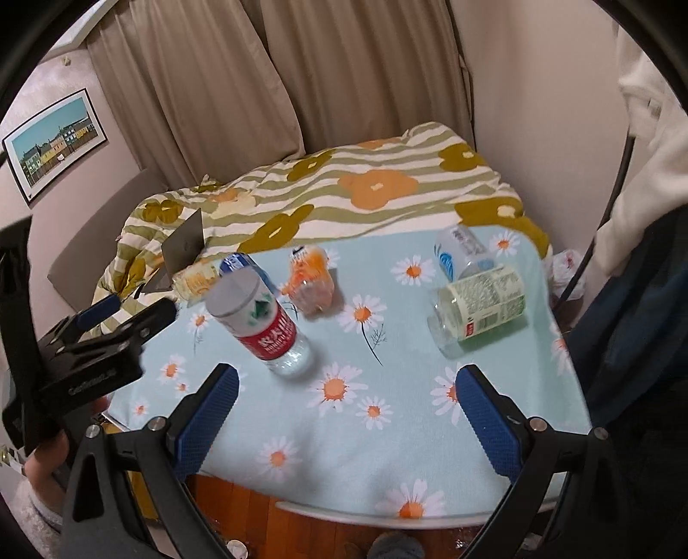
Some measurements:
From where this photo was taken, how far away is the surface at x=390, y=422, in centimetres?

23.9 centimetres from the camera.

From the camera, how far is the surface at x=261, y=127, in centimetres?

Its depth is about 127.0 centimetres.

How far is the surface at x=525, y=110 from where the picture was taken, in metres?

Close to 0.602 metres.

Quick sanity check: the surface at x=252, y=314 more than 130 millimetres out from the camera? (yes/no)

yes

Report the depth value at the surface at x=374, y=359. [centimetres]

Maybe 29.1 centimetres.

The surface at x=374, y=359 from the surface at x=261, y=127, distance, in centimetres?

approx 152.3 centimetres

